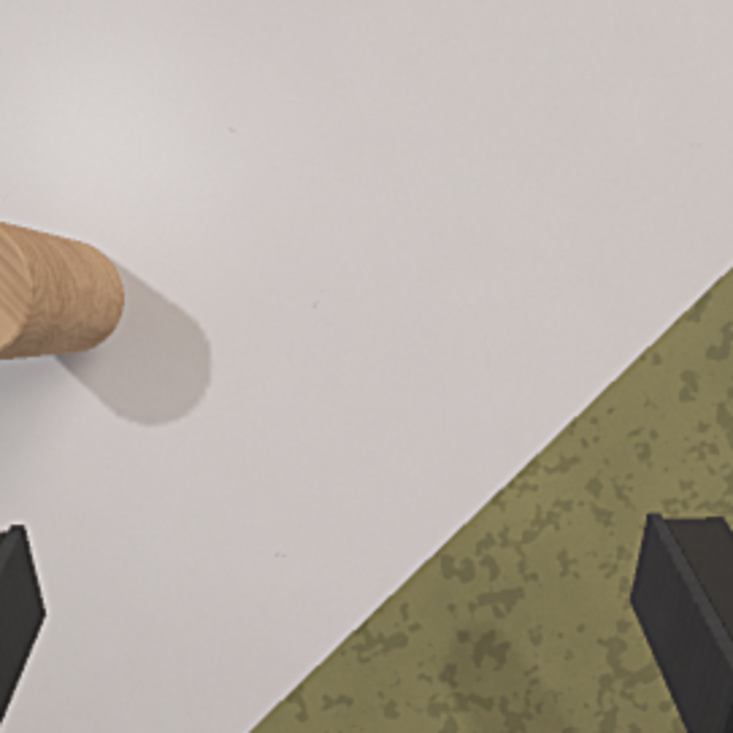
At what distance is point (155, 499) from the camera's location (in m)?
0.283

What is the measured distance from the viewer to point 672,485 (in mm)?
276

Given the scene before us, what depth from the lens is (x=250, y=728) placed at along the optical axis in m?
0.286

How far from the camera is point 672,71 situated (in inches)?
10.61

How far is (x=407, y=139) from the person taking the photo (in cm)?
27.4
